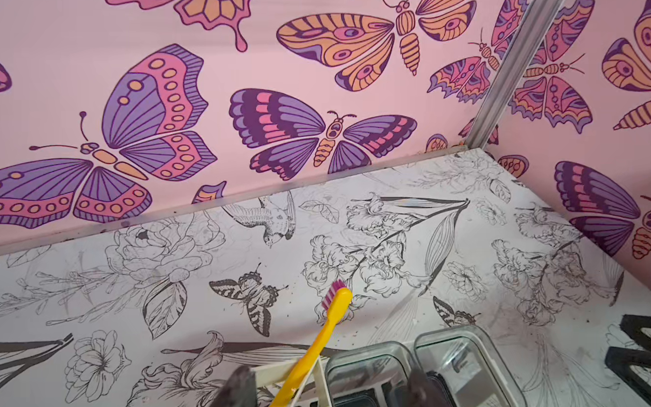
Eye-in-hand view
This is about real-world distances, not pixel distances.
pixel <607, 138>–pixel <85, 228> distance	83.6 cm
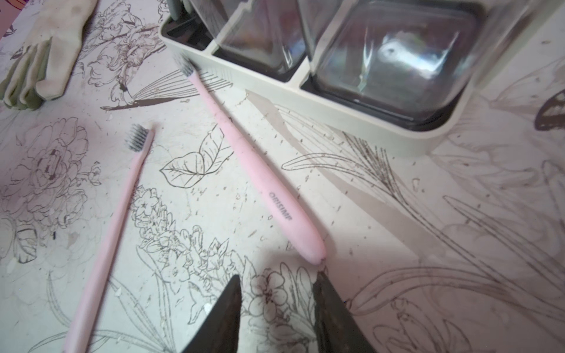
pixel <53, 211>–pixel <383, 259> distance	26.1 cm
